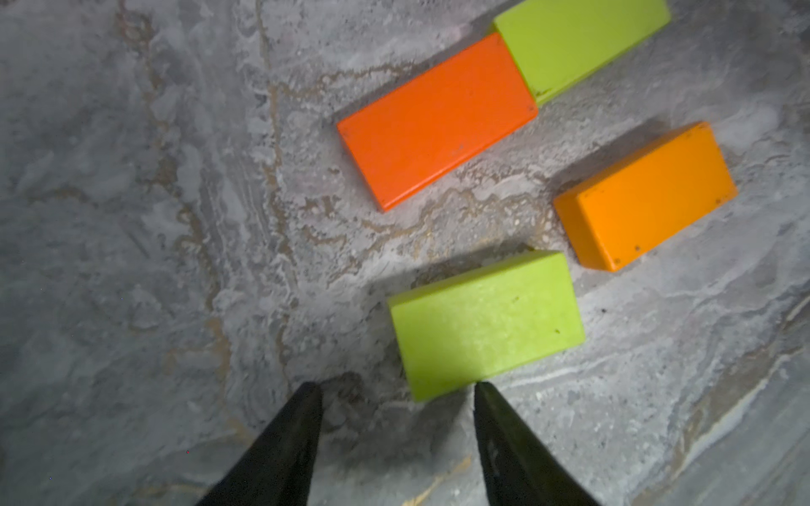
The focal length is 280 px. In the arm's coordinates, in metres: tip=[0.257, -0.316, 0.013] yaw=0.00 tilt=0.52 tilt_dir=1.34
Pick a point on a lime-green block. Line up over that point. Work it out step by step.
Lime-green block: at (487, 320)
Spot straight below the gripper: (398, 394)
Gap right in the picture ≈ 0.026 m
Gap up in the picture ≈ 0.026 m
Picture right, in the arm's axes = (cos(yaw), sin(yaw)) = (cos(0.00), sin(0.00)) = (1.000, 0.000)
Picture up, in the arm's axes = (-sin(yaw), cos(yaw)) = (0.000, 1.000)
Move = gap right · picture right + gap up · picture up = 0.026 · (1.000, 0.000) + 0.026 · (0.000, 1.000) = (0.026, 0.026) m
Target = tip + move = (0.257, -0.316) + (0.026, 0.026) = (0.283, -0.290) m
Length of the move = √(0.026² + 0.026²) = 0.037 m
Lined up to begin with (within 0.02 m)? 0.037 ≥ 0.02, so no
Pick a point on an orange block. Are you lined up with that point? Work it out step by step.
Orange block: at (622, 211)
Spot straight below the gripper: (398, 394)
Gap right in the picture ≈ 0.072 m
Gap up in the picture ≈ 0.058 m
Picture right, in the arm's axes = (cos(yaw), sin(yaw)) = (cos(0.00), sin(0.00)) = (1.000, 0.000)
Picture up, in the arm's axes = (-sin(yaw), cos(yaw)) = (0.000, 1.000)
Move = gap right · picture right + gap up · picture up = 0.072 · (1.000, 0.000) + 0.058 · (0.000, 1.000) = (0.072, 0.058) m
Target = tip + move = (0.257, -0.316) + (0.072, 0.058) = (0.329, -0.258) m
Length of the move = √(0.072² + 0.058²) = 0.092 m
Lined up (within 0.02 m)? 0.092 ≥ 0.02, so no
